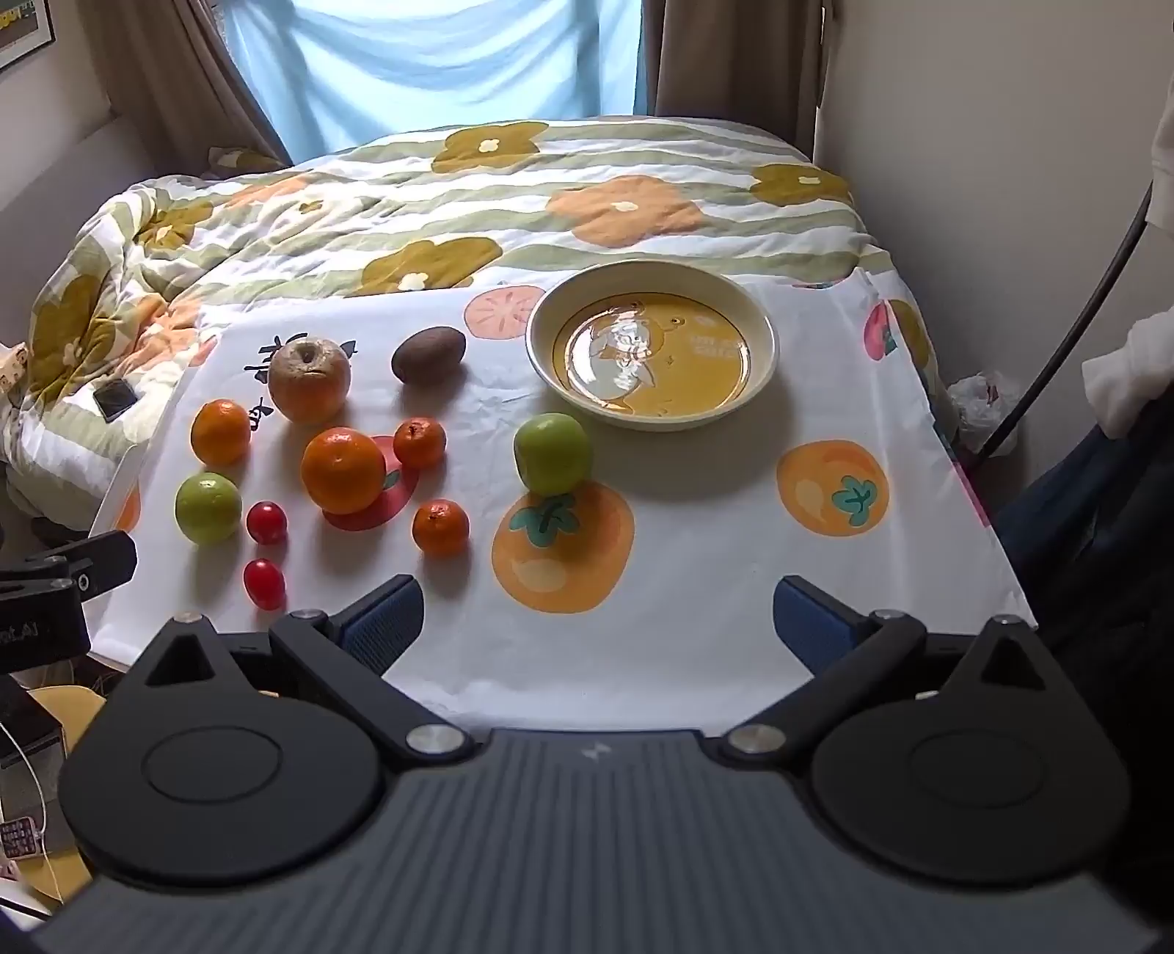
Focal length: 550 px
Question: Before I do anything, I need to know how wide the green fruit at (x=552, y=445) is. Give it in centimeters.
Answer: The green fruit at (x=552, y=445): about 5.0 centimeters.

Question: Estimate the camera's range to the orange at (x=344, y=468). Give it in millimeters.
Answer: 342 millimeters, roughly.

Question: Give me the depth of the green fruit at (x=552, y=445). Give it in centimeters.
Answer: Estimated at 35.0 centimeters.

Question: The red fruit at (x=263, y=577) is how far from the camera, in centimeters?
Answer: 31.3 centimeters, roughly.

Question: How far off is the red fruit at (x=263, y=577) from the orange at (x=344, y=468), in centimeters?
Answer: Approximately 9.6 centimeters.

